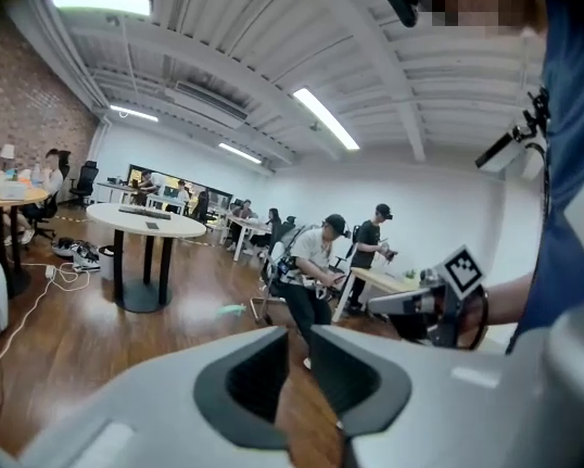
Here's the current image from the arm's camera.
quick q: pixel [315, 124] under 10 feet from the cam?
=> Yep
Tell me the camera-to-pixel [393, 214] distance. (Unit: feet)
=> 7.2 feet
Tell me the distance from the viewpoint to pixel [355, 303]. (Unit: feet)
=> 7.1 feet
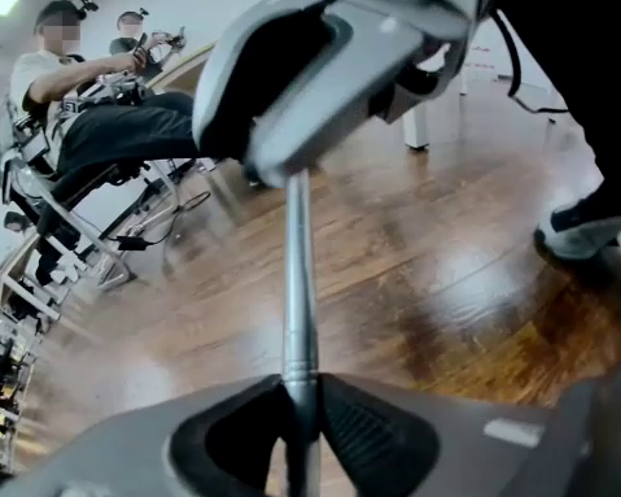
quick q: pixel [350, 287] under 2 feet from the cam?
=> Yep
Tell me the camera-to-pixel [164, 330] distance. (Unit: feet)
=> 1.1 feet
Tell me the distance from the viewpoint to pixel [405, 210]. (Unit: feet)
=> 1.3 feet
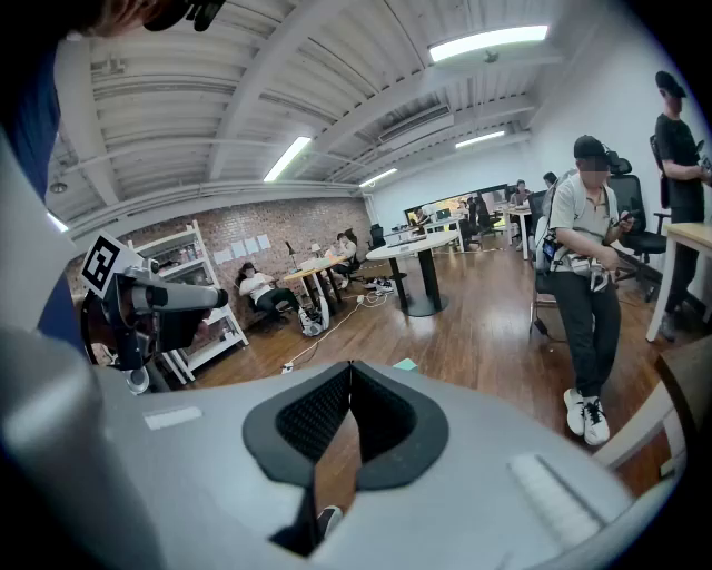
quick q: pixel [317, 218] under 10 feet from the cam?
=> Nope
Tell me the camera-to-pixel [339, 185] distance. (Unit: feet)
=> 13.4 feet
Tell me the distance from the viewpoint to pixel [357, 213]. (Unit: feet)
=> 17.6 feet
